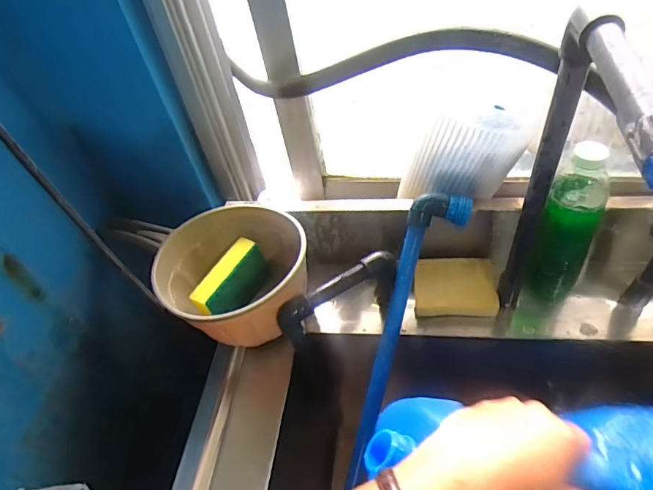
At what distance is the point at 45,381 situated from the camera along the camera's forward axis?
21.71 inches

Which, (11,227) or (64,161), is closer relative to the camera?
(11,227)

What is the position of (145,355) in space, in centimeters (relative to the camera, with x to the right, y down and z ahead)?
(-24.7, 15.3, 65.1)

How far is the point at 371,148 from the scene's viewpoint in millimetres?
683

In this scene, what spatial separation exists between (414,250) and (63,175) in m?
0.420

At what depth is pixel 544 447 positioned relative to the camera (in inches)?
11.14

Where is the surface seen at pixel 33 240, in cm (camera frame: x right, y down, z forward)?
(-31.6, -0.4, 52.1)

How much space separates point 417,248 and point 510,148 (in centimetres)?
15.1

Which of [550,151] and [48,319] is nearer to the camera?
[550,151]

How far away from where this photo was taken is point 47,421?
1.814ft

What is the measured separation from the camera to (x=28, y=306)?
1.697 ft

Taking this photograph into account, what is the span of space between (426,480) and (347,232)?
369mm

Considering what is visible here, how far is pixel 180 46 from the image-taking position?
51.2 centimetres

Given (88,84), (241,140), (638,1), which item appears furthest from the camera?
(241,140)

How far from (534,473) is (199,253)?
0.454 meters

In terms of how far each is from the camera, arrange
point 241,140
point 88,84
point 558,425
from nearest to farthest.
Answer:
1. point 558,425
2. point 88,84
3. point 241,140

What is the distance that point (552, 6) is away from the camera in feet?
1.660

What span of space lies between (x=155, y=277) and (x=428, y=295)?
33.1 cm

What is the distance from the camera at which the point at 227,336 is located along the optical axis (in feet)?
1.784

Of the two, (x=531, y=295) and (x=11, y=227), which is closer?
(x=11, y=227)

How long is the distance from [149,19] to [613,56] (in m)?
0.429

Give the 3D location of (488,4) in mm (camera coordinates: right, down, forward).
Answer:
(192, -284, 525)

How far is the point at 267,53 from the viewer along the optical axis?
1.901 feet
